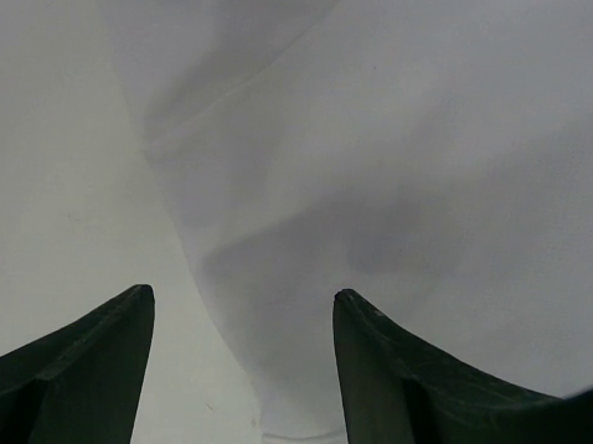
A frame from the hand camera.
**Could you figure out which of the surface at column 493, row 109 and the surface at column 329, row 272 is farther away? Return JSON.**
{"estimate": "surface at column 329, row 272"}

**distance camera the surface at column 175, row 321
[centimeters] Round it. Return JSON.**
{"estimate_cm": 19}

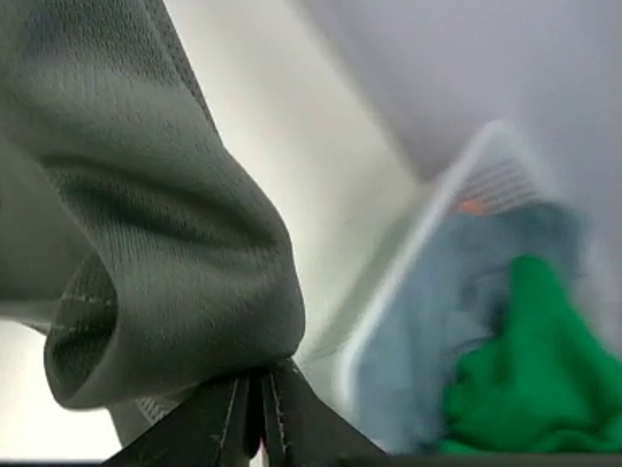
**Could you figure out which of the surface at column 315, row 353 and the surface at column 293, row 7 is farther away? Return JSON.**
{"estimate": "surface at column 293, row 7"}

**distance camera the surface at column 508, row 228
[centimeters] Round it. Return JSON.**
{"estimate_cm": 66}

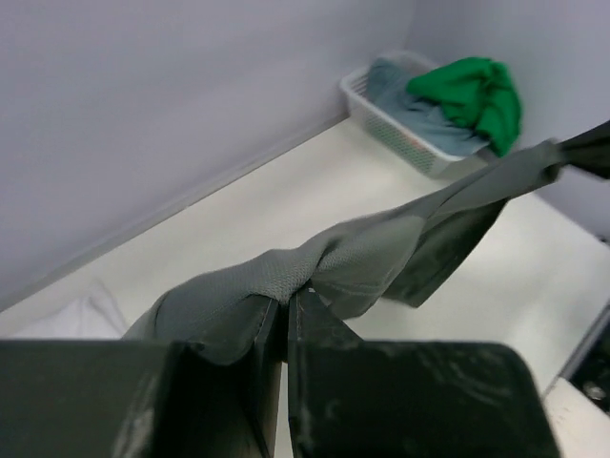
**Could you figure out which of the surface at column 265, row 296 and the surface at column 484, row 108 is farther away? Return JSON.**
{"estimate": "surface at column 484, row 108"}

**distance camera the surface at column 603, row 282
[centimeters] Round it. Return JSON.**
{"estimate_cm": 74}

